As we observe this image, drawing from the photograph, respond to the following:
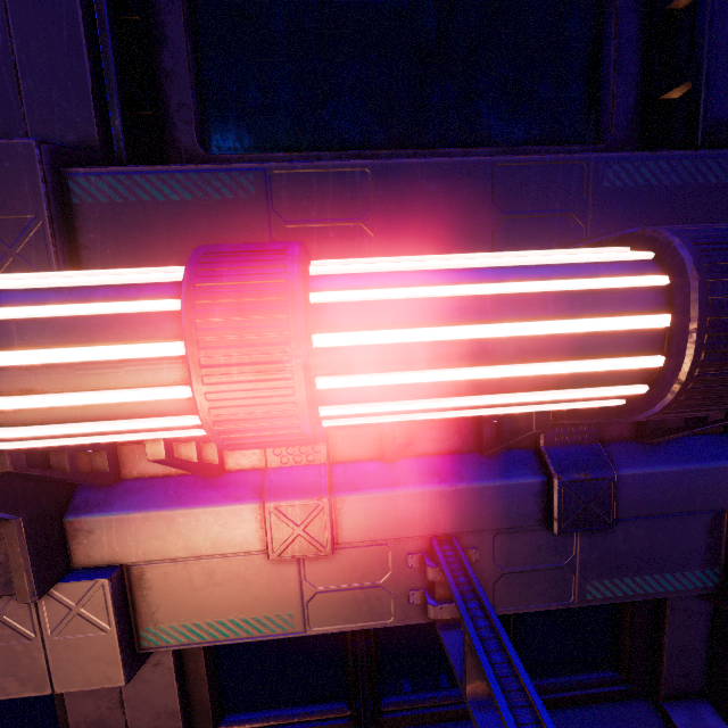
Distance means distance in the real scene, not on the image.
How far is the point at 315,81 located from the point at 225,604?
3.70m

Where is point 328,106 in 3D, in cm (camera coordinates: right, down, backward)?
(-26, -190, -269)

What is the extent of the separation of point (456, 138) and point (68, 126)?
104 inches

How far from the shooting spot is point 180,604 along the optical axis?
2.38 m

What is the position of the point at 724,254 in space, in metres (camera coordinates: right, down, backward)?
(1.36, -0.41, -1.37)

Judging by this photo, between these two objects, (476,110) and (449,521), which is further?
(476,110)

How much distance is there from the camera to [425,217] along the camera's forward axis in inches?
84.7

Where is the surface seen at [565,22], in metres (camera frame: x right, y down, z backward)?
(1.51, -2.55, -2.72)

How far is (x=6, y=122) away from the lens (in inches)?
90.5

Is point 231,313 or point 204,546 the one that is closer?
point 231,313

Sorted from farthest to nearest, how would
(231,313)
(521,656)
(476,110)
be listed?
(521,656)
(476,110)
(231,313)

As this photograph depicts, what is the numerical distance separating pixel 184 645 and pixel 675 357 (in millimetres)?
3227

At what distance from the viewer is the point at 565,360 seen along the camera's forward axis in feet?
4.77

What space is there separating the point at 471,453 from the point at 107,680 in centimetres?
272

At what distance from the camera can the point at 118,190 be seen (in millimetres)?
2020

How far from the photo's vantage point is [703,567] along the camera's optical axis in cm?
261

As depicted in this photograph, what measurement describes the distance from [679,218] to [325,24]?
2.73m

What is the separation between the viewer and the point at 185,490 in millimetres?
2346

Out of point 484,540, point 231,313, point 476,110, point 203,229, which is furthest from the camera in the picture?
point 476,110

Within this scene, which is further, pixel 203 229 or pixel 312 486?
pixel 312 486

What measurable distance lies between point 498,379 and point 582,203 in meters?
1.49

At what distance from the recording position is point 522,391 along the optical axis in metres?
1.52

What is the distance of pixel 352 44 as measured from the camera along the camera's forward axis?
8.66ft
